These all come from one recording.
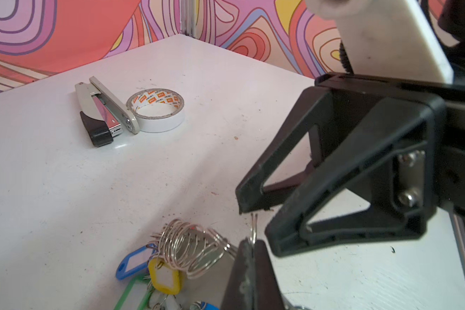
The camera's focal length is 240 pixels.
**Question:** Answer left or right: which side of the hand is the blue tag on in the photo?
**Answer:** left

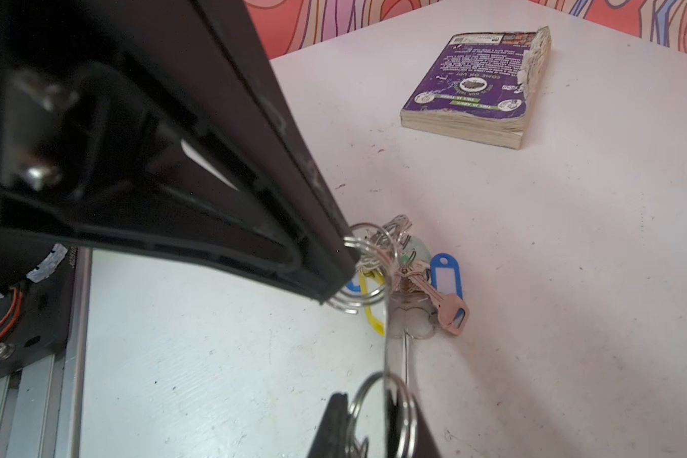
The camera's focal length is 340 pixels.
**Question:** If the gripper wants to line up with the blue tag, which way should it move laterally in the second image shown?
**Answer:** right

